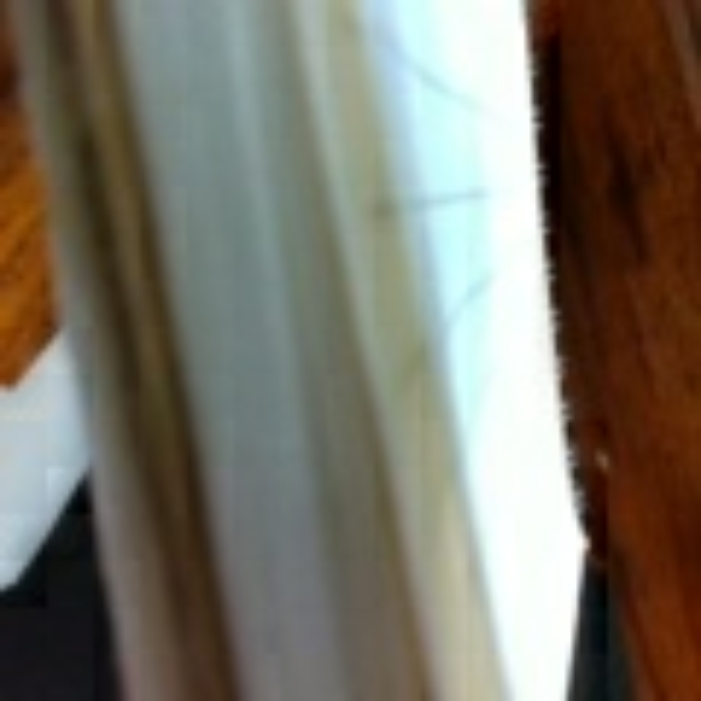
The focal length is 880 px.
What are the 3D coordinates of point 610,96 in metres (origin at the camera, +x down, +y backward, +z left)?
(-0.075, -0.238, -0.062)

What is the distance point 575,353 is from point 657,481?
66 mm

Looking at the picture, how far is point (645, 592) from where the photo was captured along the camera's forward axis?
0.282 metres

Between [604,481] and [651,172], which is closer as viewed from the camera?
[651,172]

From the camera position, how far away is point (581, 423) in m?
0.315

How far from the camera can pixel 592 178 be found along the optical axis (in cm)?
26.0

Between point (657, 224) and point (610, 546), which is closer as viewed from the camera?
point (657, 224)

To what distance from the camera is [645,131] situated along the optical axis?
22.0 centimetres

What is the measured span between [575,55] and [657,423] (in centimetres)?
10.9

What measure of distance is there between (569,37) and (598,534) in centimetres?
16.7

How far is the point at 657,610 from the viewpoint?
0.901 feet

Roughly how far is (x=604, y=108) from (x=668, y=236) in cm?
4.9

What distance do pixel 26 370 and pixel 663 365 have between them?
0.741ft

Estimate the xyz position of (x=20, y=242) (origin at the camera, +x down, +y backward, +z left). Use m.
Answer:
(-0.042, -0.277, 0.111)

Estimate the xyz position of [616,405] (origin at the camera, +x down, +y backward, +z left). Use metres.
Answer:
(0.009, -0.275, -0.073)

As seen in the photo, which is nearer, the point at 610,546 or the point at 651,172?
the point at 651,172

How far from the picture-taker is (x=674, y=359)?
8.87 inches

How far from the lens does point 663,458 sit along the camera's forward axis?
0.808ft

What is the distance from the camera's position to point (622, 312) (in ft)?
0.838

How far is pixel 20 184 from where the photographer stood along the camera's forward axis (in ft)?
0.853

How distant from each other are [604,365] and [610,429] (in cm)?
2.2
